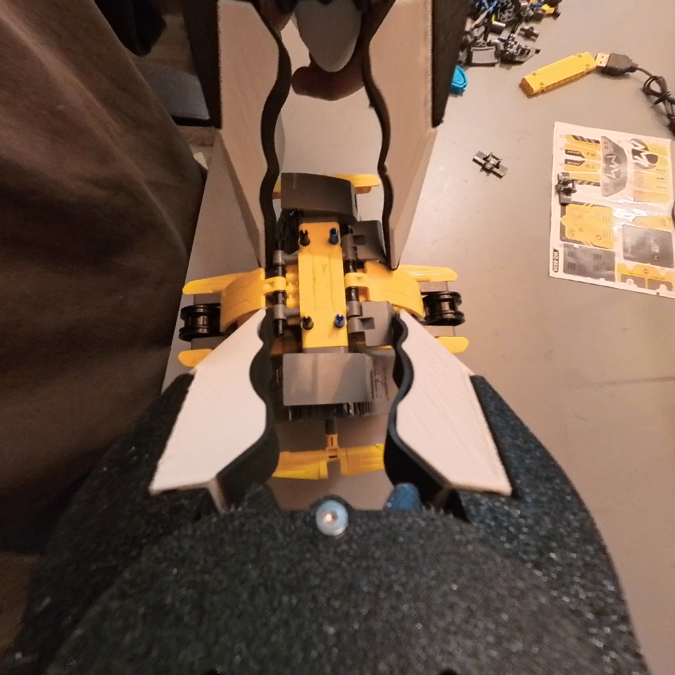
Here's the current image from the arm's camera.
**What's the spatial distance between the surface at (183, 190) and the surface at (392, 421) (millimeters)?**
321 mm

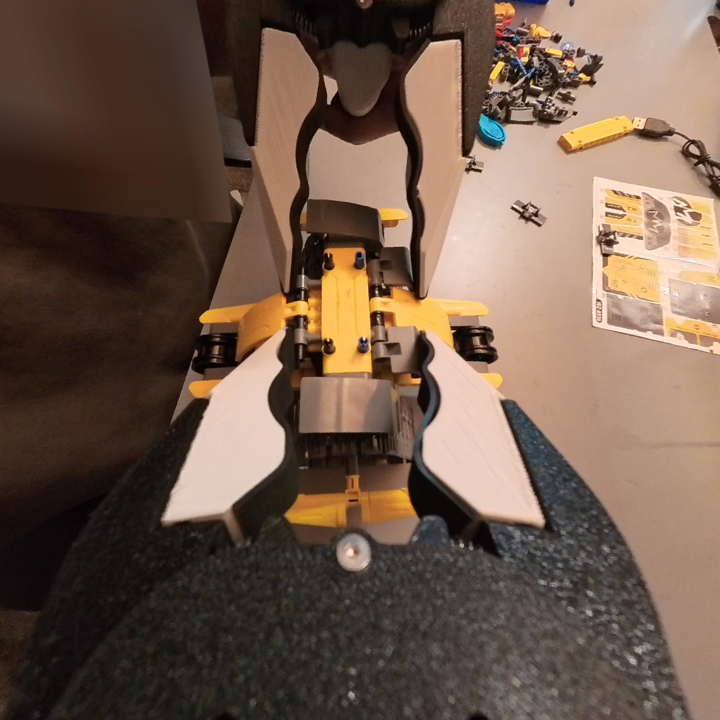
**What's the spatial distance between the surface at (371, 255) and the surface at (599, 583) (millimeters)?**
159 mm

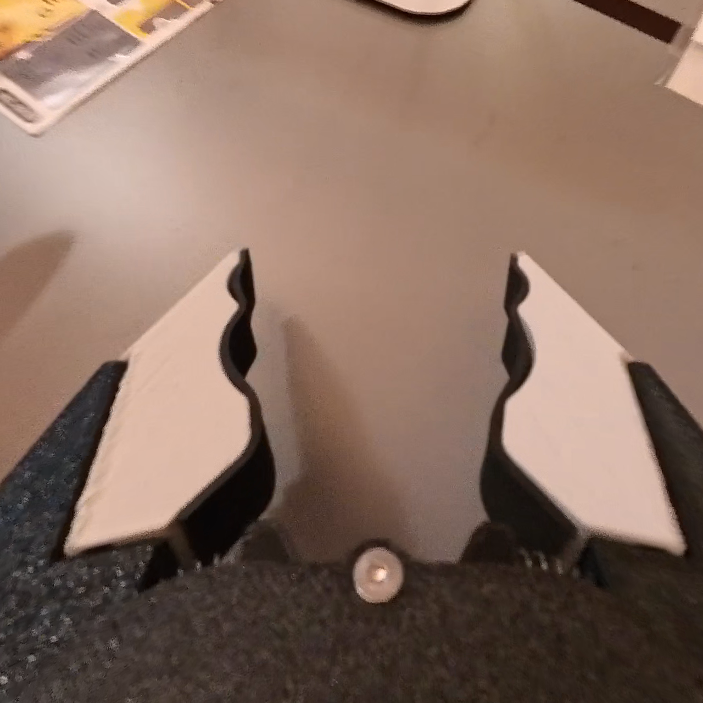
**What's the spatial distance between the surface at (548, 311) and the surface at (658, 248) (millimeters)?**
121 mm

